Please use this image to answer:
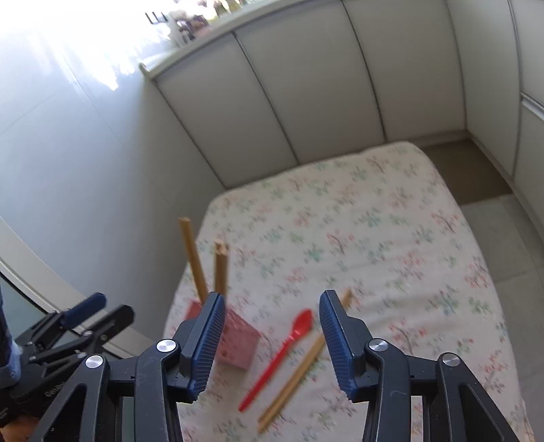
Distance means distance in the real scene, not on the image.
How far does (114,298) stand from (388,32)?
1186 millimetres

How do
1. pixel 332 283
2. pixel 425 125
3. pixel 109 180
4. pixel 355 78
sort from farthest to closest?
pixel 425 125
pixel 355 78
pixel 109 180
pixel 332 283

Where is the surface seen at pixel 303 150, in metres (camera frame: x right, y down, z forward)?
(0.124, -0.329, 1.018)

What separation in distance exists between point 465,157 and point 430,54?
442mm

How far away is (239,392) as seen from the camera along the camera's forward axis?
0.315 meters

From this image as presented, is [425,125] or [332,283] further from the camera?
[425,125]

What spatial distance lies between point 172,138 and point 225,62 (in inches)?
14.47

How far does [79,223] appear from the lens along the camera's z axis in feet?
1.686

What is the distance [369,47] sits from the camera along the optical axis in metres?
0.657

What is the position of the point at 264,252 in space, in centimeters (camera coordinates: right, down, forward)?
(-1.8, 4.5, 49.4)

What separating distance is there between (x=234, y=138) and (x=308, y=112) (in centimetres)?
32.9

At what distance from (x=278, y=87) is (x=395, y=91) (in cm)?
43.8

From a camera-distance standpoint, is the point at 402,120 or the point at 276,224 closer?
the point at 276,224

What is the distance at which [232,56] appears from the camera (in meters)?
0.749

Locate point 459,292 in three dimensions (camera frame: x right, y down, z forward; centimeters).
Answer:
(25.6, 8.7, 27.4)

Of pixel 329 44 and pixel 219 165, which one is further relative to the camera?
pixel 219 165

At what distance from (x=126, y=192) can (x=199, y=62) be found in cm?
54.5

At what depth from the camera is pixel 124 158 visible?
0.687 metres

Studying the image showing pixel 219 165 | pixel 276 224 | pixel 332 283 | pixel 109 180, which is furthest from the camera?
pixel 219 165

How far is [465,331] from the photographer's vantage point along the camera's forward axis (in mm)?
237

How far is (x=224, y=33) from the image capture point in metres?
0.681

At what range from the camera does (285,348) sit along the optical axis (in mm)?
335

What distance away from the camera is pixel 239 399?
308 mm
